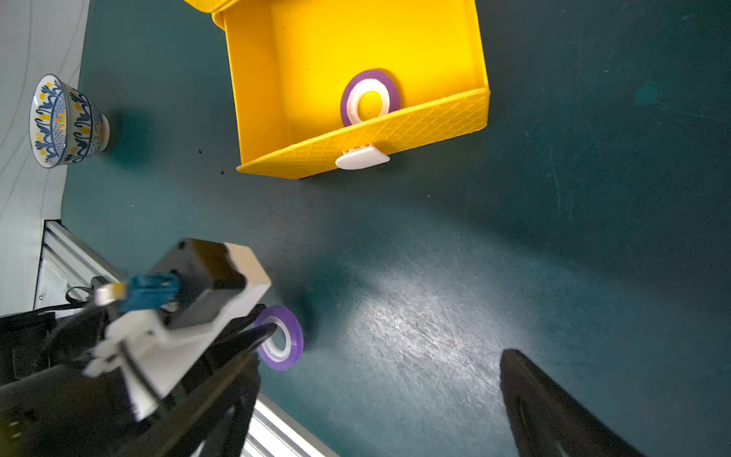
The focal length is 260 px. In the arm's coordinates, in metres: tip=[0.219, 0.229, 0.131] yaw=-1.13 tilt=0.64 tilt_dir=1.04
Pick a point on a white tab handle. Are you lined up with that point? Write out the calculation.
White tab handle: at (362, 158)
Going straight down, the gripper lands at: (435, 300)
Gap right in the image ≈ -0.048 m
Gap up in the image ≈ 0.103 m
Image right, in the arm's axes = (cos(yaw), sin(yaw)) = (cos(-1.13), sin(-1.13)) = (0.427, -0.904)
Image up, in the arm's axes = (-sin(yaw), cos(yaw)) = (0.904, 0.427)
Move = gap right × image right + gap up × image up = -0.048 × (0.427, -0.904) + 0.103 × (0.904, 0.427) = (0.073, 0.087) m
Target = tip + move = (0.219, 0.229) + (0.073, 0.087) = (0.292, 0.316) m
Length of the move = √(0.073² + 0.087²) = 0.114 m
Lined up (within 0.02 m)? 0.114 ≥ 0.02, so no
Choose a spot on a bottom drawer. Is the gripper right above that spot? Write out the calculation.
Bottom drawer: at (395, 130)
Going straight down, the gripper lands at: (435, 300)
Gap right in the image ≈ -0.017 m
Gap up in the image ≈ 0.113 m
Image right, in the arm's axes = (cos(yaw), sin(yaw)) = (cos(-1.13), sin(-1.13)) = (0.427, -0.904)
Image up, in the arm's axes = (-sin(yaw), cos(yaw)) = (0.904, 0.427)
Move = gap right × image right + gap up × image up = -0.017 × (0.427, -0.904) + 0.113 × (0.904, 0.427) = (0.095, 0.064) m
Target = tip + move = (0.219, 0.229) + (0.095, 0.064) = (0.314, 0.293) m
Length of the move = √(0.095² + 0.064²) = 0.115 m
Lined up (within 0.02 m)? 0.115 ≥ 0.02, so no
